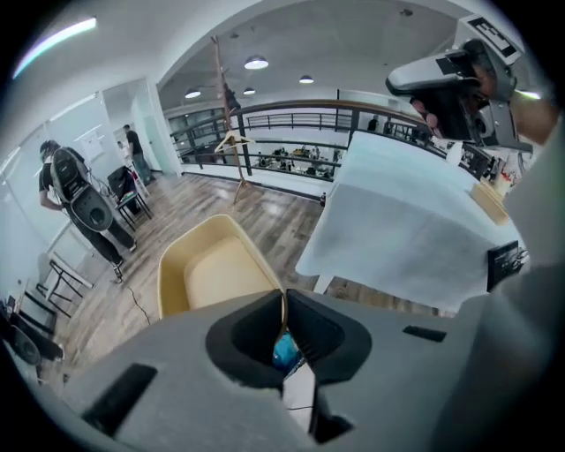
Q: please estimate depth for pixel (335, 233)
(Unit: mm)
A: 281
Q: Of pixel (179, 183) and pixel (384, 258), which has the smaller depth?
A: pixel (384, 258)
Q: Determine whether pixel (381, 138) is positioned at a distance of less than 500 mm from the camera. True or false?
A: False
